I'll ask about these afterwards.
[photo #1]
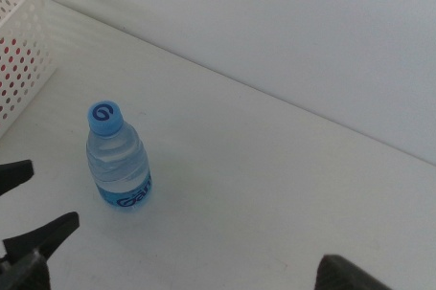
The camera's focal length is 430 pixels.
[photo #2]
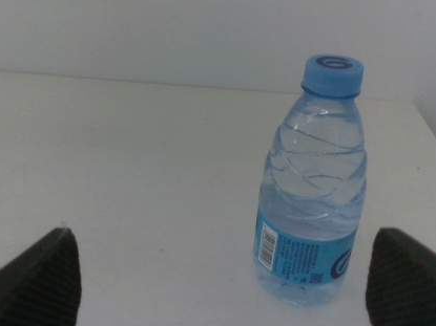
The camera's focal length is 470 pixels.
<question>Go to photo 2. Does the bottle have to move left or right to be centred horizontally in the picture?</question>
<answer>left</answer>
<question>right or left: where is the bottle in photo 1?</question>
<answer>left</answer>
